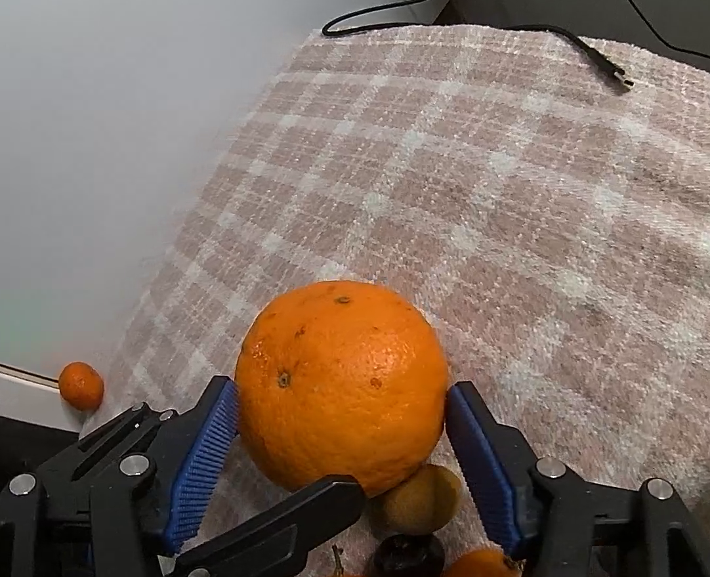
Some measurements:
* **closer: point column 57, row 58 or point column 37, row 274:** Point column 57, row 58
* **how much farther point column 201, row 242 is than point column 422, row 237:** 7.9 centimetres
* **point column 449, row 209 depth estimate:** 16.7 centimetres
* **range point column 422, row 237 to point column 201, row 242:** 15.1 centimetres
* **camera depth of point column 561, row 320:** 13.0 centimetres
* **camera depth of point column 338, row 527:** 9.6 centimetres
